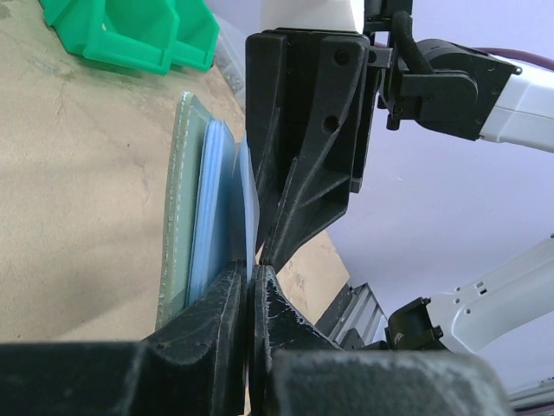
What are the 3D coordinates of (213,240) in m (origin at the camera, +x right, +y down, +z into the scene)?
(-0.020, 0.010, 0.115)

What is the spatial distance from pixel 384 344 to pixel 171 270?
17.58 inches

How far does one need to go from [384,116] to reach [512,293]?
0.44 meters

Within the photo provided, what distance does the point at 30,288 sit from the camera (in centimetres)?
22.6

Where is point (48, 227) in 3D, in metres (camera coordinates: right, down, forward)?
(-0.160, 0.014, 0.256)

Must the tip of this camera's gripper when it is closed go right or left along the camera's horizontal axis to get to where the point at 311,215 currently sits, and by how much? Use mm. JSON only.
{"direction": "right", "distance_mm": 30}

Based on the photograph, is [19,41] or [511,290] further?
[511,290]

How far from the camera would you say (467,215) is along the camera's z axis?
69.4cm

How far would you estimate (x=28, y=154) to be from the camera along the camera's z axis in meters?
0.27

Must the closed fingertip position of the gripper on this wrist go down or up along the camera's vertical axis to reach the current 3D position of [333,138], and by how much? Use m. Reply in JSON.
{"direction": "up", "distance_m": 0.061}

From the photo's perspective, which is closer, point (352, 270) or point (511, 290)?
point (511, 290)

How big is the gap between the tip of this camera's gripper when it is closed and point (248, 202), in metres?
0.03

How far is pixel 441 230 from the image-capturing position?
2.346ft

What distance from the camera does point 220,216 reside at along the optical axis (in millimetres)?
118

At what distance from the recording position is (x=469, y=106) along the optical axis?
0.893ft

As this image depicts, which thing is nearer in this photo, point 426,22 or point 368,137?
point 368,137

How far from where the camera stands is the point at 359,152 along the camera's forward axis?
23.3 cm

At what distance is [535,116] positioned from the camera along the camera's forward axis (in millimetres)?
284

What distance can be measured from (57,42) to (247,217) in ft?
1.14

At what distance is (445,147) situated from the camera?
0.69 m

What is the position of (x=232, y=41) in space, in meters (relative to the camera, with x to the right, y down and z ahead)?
(-0.086, -0.318, 0.711)

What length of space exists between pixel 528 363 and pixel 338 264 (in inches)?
15.09

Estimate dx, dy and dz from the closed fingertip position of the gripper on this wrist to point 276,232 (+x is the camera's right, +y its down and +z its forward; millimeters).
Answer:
(10, -13, 35)

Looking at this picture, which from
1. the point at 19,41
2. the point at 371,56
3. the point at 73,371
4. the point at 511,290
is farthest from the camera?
the point at 511,290

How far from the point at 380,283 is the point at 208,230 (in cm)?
71.7

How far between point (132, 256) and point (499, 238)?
25.24 inches

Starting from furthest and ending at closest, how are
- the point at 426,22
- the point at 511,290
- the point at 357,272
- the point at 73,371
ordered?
the point at 357,272, the point at 426,22, the point at 511,290, the point at 73,371
